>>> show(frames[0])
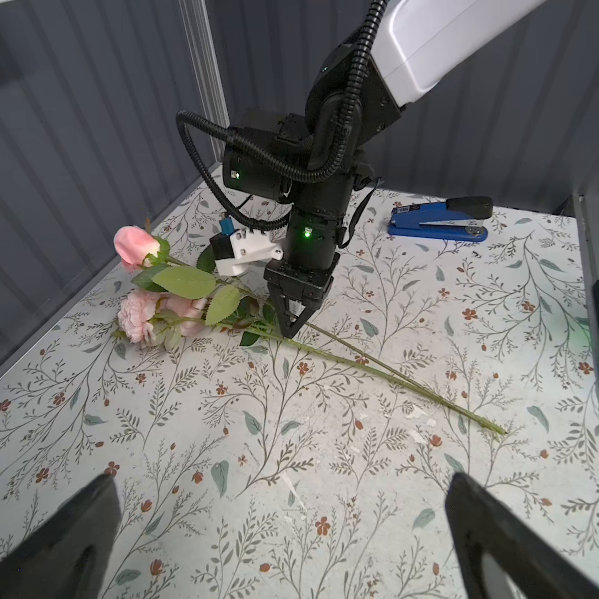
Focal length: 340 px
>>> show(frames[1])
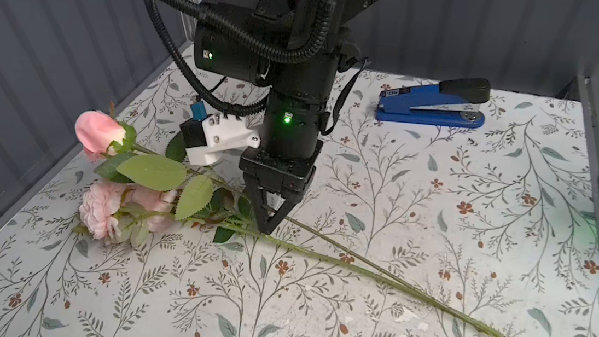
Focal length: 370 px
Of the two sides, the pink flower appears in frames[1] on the left.
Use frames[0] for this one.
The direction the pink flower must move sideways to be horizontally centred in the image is right.
